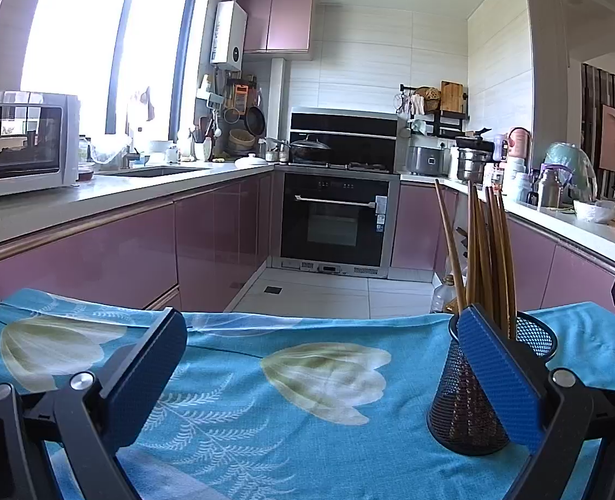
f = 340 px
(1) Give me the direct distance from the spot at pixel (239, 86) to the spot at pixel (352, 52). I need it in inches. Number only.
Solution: 40.4
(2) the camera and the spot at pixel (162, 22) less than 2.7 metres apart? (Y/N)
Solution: Y
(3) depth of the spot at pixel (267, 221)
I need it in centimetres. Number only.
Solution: 244.9
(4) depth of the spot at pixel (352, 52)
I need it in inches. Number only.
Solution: 100.0
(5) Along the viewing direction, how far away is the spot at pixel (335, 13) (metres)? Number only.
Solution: 2.441
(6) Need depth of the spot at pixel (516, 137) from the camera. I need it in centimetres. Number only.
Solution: 146.3
